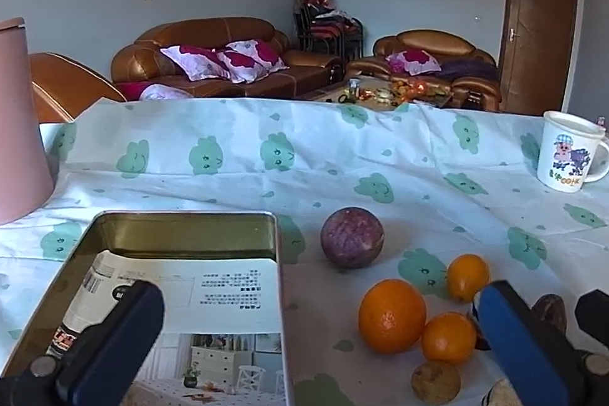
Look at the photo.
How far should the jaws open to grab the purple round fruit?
Approx. 2.0 in.
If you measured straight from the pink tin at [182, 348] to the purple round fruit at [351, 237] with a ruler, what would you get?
Approx. 5.8 in.
